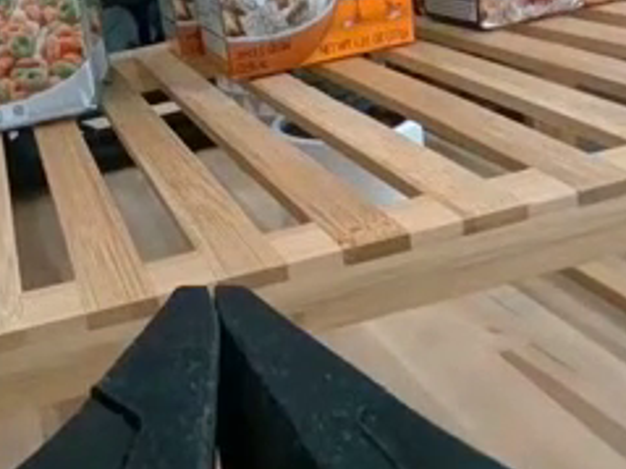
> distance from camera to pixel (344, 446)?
The depth is 68mm.
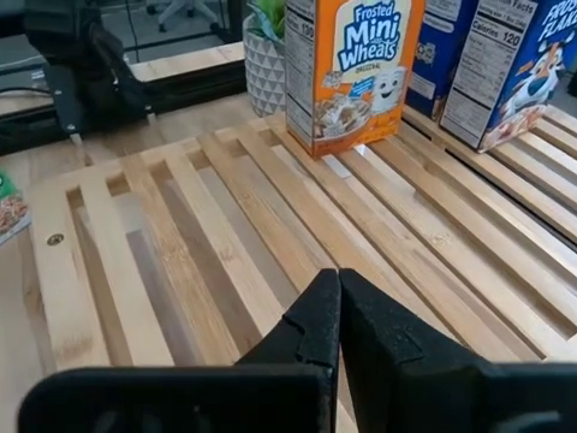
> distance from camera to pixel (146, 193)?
The depth is 249mm.
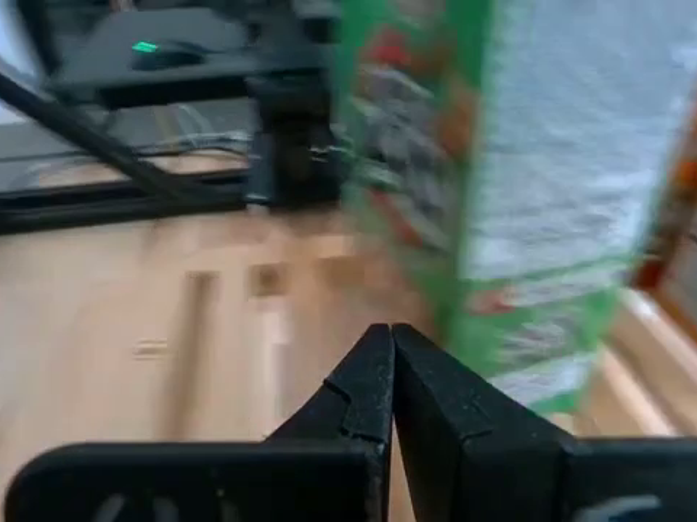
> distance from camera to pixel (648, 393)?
The depth is 142mm.
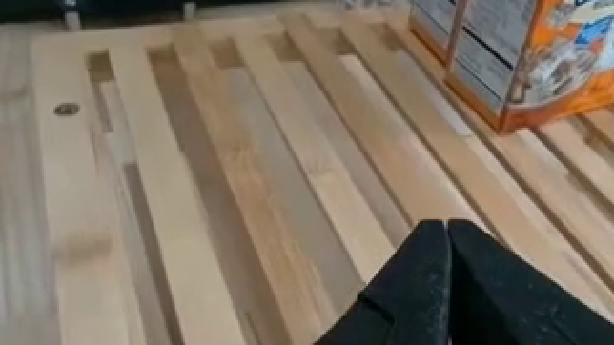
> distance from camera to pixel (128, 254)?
The depth is 203mm.
